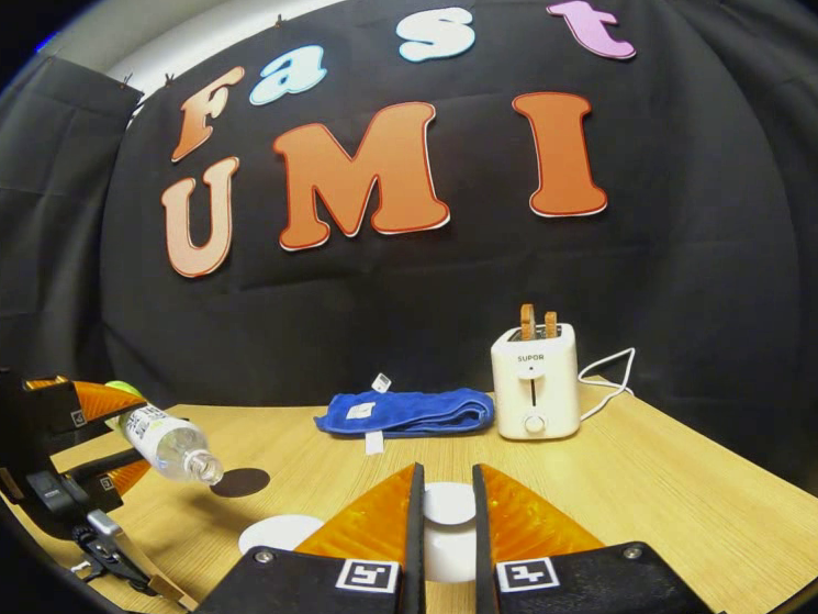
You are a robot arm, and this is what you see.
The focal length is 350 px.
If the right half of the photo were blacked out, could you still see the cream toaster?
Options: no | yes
no
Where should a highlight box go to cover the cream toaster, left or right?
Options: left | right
right
